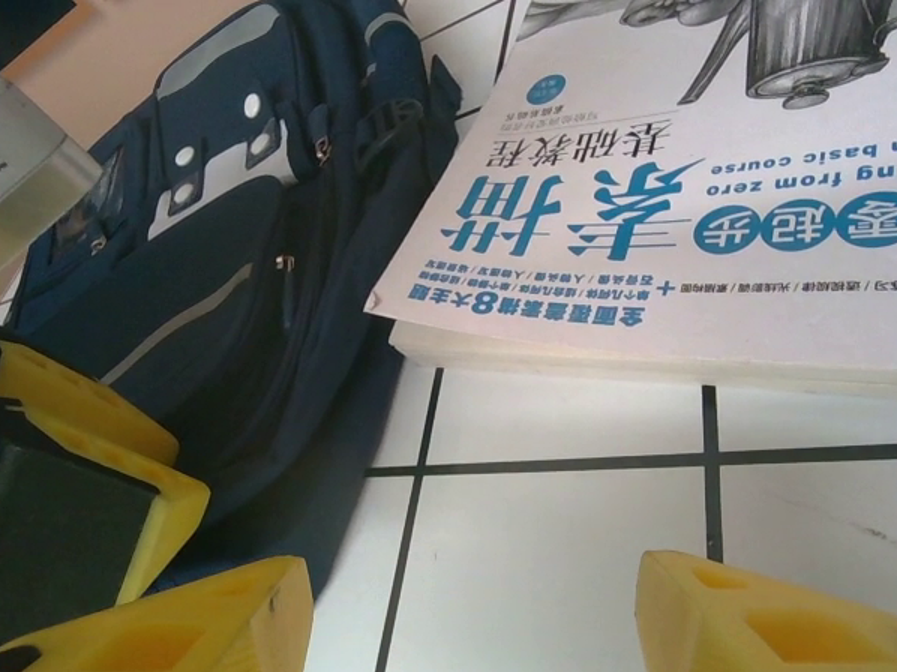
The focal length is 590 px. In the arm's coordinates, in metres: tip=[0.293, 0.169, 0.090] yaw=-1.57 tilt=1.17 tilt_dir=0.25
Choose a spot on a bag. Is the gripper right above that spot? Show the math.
Bag: at (206, 284)
Spot straight below the gripper: (638, 664)
Offset right in the picture ≈ -0.146 m
Offset up in the picture ≈ 0.158 m
Picture right, in the arm's axes = (cos(yaw), sin(yaw)) = (cos(-1.57), sin(-1.57)) = (0.001, -1.000)
Picture up, in the arm's axes = (-sin(yaw), cos(yaw)) = (1.000, 0.001)
Move = offset right × picture right + offset up × picture up = -0.146 × (0.001, -1.000) + 0.158 × (1.000, 0.001) = (0.158, 0.146) m
New position = tip + move = (0.293, 0.169) + (0.158, 0.146) = (0.451, 0.315) m
Distance to move = √(0.158² + 0.146²) = 0.215 m
Lined up (within 0.02 m)? 0.215 ≥ 0.02, so no
